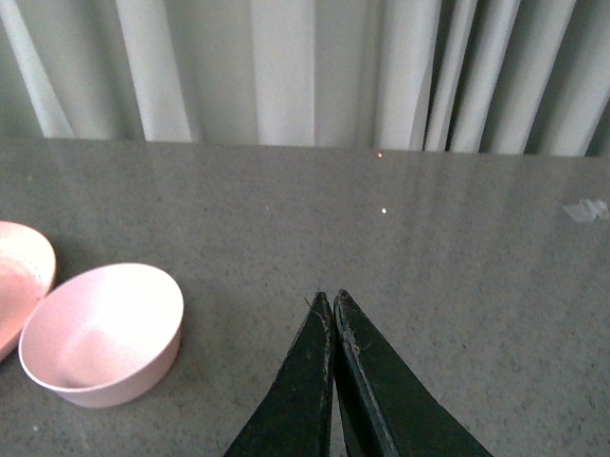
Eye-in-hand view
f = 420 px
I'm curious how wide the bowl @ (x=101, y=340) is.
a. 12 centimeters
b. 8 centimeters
a
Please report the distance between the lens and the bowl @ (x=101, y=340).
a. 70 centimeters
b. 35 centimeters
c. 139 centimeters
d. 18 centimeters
b
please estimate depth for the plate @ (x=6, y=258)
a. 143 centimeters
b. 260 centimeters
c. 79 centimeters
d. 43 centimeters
d
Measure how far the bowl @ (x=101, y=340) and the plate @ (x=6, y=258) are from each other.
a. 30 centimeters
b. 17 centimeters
b
